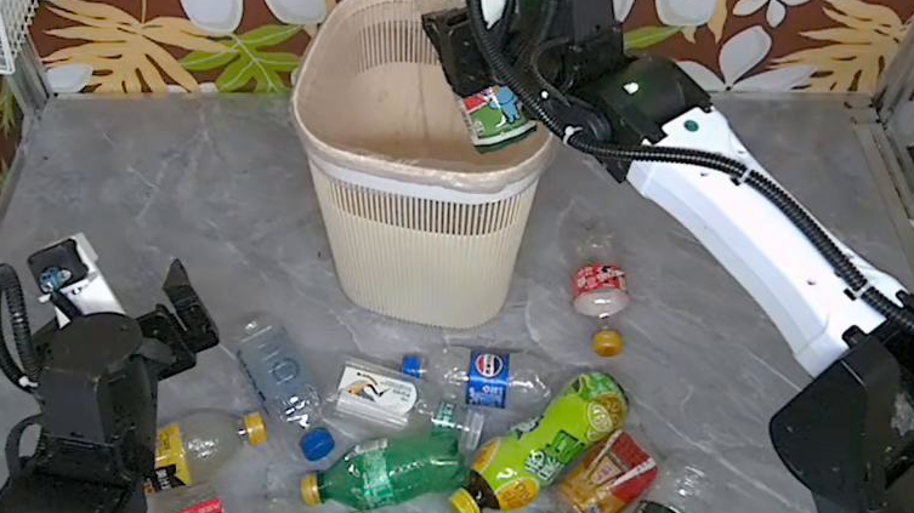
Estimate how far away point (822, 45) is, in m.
1.190
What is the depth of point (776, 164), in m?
1.169
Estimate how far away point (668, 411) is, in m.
0.945
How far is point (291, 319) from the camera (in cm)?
101.8
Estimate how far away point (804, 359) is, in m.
0.543
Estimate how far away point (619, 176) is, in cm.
62.1
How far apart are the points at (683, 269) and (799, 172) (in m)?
0.239
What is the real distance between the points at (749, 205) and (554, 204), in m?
0.549
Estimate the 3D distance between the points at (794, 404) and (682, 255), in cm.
52.9
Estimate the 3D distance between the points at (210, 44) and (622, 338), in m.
0.653
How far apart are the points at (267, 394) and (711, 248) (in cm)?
49.9
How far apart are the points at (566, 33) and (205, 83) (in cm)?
74.8
